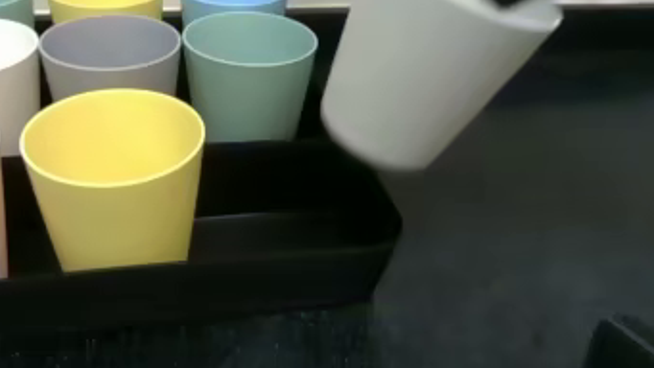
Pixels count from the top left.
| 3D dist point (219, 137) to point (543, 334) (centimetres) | 19.2 |
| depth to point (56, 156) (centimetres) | 25.9 |
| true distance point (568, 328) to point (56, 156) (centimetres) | 25.0 |
